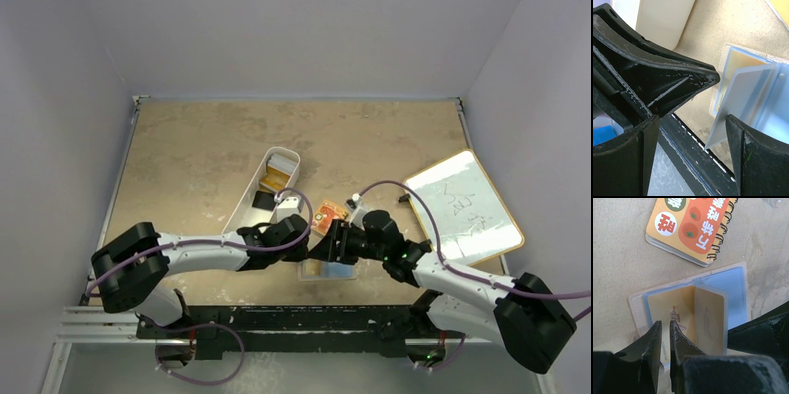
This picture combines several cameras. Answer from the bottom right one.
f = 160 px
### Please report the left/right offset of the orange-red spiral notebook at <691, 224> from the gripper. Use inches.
1.0 in to the right

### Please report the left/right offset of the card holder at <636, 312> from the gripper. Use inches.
1.2 in to the left

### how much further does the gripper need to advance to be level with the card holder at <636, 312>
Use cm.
2.0 cm

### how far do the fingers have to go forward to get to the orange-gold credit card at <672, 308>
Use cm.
3.0 cm

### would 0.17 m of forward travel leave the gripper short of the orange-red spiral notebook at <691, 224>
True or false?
false

